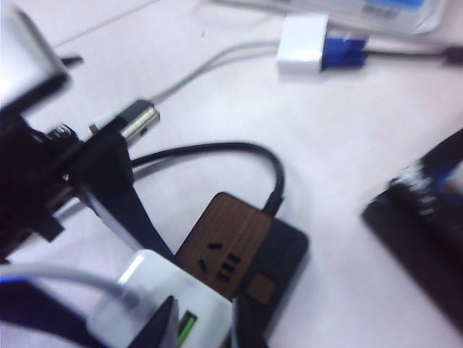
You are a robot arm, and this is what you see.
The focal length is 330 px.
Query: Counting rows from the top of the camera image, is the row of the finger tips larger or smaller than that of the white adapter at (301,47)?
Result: larger
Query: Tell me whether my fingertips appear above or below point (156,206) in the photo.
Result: below
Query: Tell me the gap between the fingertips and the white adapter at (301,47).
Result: 26.4 centimeters
